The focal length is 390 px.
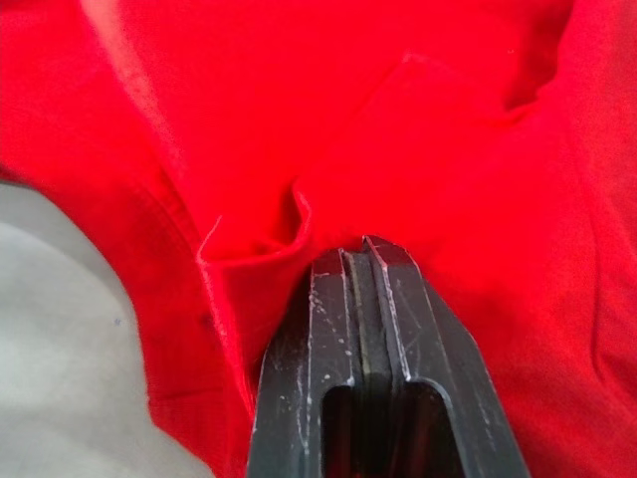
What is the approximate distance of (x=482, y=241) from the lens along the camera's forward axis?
0.096 m

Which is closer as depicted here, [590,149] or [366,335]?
[366,335]

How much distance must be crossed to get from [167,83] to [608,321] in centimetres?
11.9

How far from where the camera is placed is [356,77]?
0.360ft

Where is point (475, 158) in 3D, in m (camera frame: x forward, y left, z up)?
(0.103, -0.041, 0.021)

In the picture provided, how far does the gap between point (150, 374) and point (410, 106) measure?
9.4cm

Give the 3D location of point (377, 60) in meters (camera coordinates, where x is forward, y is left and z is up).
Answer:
(0.112, -0.017, 0.051)

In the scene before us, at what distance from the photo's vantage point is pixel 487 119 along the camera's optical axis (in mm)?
109

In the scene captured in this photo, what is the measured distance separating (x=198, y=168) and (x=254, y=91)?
0.091 feet

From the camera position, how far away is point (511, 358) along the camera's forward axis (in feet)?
0.273

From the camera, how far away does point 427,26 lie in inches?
4.66

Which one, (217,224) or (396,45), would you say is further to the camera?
(396,45)

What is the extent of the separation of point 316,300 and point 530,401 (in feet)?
0.172

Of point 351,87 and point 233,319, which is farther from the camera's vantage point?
point 351,87

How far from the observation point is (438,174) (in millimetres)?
101

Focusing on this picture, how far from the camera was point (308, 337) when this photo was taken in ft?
0.202

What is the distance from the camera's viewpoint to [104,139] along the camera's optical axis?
0.095m

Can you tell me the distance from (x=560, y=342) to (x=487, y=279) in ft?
0.066

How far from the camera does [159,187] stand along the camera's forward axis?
91mm

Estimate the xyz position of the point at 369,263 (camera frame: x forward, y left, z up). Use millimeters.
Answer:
(77, -10, -5)

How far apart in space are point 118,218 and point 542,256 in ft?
0.331
